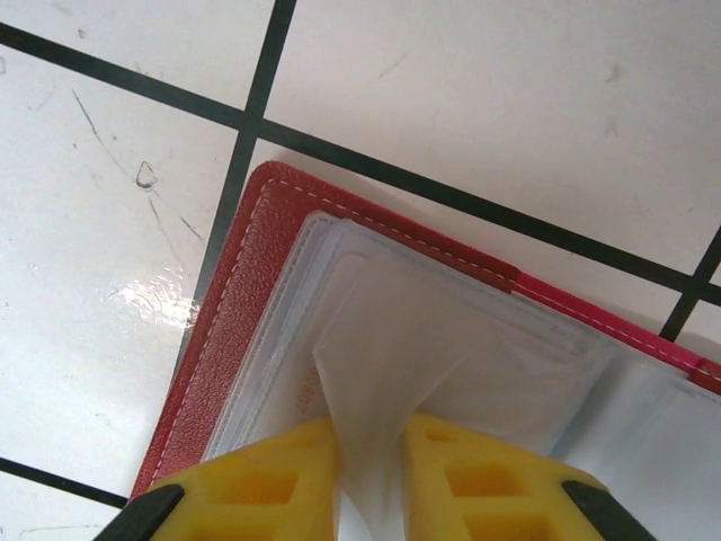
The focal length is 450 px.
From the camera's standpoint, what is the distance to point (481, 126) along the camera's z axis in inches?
3.47

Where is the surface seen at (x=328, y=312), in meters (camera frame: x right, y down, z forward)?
(-0.007, 0.008, 0.092)

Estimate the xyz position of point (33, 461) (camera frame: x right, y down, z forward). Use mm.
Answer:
(-83, 47, 112)

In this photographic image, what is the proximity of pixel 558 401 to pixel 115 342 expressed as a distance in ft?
0.33

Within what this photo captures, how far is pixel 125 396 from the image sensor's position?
10.6 cm

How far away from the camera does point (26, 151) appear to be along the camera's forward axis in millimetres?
93

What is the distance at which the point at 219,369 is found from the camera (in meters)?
0.10

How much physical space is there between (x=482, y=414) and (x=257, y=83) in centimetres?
8.2

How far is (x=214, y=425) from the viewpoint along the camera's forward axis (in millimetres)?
104

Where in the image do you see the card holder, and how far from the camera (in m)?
[238,339], 0.099 m

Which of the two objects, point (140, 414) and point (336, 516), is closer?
point (336, 516)

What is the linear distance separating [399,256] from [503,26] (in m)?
0.05

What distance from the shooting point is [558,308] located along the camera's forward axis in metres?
0.09

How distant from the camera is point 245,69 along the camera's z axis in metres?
0.09

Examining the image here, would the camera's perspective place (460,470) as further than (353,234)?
No

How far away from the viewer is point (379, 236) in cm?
9.1

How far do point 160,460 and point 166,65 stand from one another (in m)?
0.09
